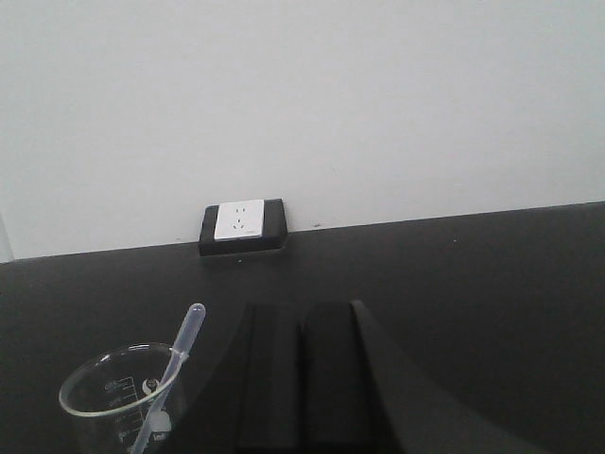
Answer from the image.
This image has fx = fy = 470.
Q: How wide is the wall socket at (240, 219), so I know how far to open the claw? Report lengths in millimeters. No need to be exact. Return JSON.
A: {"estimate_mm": 84}
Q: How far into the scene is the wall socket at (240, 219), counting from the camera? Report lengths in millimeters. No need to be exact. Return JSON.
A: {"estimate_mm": 843}
